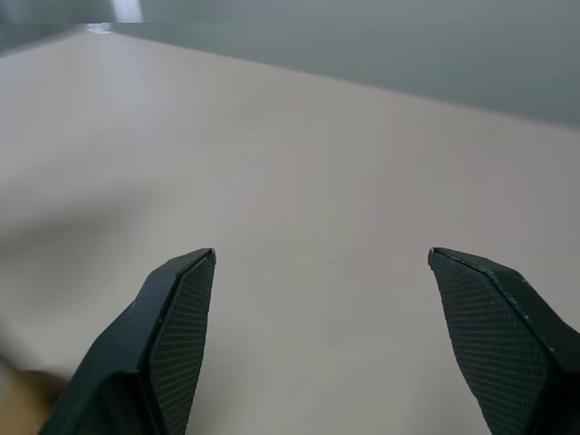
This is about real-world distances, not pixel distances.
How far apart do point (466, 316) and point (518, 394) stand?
20 mm

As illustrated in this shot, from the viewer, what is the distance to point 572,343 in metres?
0.060

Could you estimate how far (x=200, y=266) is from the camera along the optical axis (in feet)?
0.289

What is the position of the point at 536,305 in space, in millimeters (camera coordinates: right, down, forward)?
(48, 17, 68)

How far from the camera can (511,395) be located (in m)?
0.067

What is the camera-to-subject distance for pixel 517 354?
65mm

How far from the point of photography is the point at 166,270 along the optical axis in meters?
0.079

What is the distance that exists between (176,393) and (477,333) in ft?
0.211

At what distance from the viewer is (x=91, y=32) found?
0.893 m

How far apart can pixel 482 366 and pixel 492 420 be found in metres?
0.010

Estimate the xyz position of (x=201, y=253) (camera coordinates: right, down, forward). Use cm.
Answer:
(-2.2, 1.0, 9.5)

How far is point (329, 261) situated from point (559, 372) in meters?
0.253

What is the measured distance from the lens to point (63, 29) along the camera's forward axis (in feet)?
3.086

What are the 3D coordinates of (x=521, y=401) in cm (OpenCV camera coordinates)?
(4.3, 3.4, 6.4)

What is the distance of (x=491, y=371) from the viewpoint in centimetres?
7.2

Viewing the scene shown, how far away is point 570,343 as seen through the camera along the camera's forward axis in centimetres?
6.0
